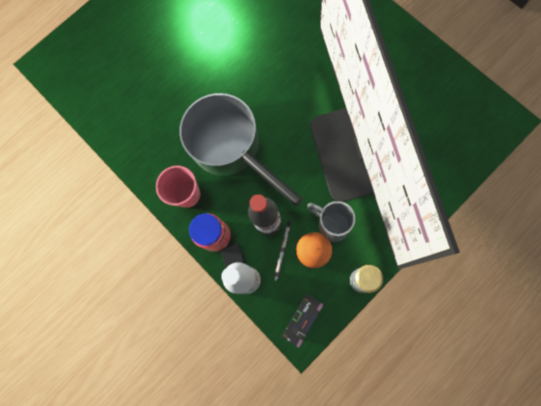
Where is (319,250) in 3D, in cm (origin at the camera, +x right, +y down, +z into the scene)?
(10.5, 10.0, 95.4)

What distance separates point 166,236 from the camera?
77.26 inches

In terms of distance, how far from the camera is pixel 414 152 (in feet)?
2.009

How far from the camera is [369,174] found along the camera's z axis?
3.077 feet

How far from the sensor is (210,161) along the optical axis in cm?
108.3

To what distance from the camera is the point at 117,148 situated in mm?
1113

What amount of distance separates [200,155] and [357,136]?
0.380m

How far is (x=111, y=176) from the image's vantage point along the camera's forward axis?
2.037 metres

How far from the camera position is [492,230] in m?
1.855

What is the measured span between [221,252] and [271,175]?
20.5 cm

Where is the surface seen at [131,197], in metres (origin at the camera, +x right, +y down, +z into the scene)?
(-0.614, -0.026, 2.011)

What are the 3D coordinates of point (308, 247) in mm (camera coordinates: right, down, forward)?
(80, 94, 958)

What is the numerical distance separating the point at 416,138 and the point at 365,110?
23.4 centimetres

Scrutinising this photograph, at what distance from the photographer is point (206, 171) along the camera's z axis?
3.550 ft

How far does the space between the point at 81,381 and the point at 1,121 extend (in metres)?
1.241

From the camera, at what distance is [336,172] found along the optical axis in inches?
41.21

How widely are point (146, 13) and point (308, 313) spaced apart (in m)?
0.881
